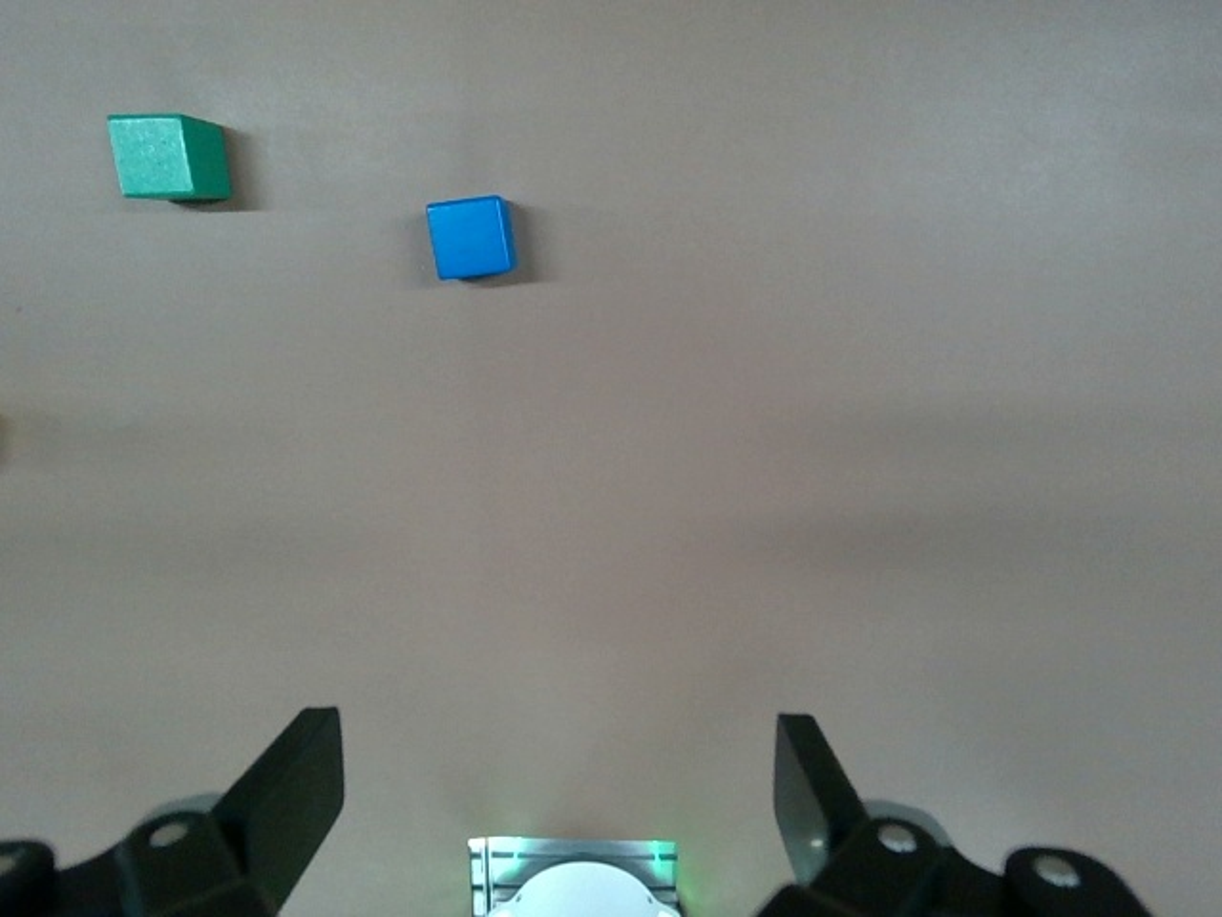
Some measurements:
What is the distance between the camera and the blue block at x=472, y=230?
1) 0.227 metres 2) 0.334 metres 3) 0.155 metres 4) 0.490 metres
4) 0.490 metres
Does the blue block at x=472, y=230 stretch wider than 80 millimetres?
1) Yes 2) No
2) No
